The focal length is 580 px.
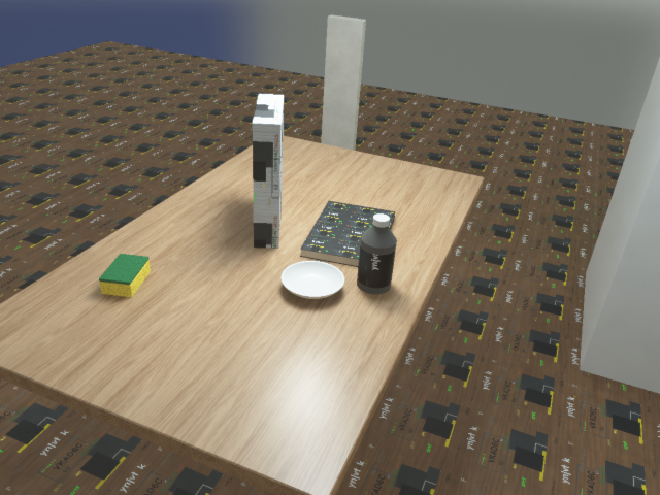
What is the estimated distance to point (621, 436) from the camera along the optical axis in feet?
6.341

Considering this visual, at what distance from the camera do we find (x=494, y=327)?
2402mm

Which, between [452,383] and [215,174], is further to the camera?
[452,383]

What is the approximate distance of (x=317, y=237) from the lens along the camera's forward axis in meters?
1.274

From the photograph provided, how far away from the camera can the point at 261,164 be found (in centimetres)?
115.9

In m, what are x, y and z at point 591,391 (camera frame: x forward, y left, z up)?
(2.110, -0.954, -0.525)

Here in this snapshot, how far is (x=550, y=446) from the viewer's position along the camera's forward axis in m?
1.881

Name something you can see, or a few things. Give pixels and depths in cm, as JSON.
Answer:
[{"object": "bowl", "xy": [312, 279], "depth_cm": 115.8}, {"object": "book", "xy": [340, 232], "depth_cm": 130.0}, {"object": "sponge", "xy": [125, 275], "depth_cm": 107.7}, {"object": "box", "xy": [267, 170], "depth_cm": 116.6}]

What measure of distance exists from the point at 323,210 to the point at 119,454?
1.019 metres

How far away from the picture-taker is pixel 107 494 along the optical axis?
1638 millimetres

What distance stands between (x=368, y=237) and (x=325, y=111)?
1570 mm

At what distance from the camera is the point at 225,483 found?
1.692 m

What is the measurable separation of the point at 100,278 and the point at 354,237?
20.87 inches

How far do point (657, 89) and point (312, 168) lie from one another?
1.389 meters

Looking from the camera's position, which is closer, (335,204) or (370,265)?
(370,265)

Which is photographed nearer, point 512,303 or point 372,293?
point 372,293

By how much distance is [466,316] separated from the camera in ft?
8.065

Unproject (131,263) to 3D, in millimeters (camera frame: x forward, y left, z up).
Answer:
(1114, 382, -31)
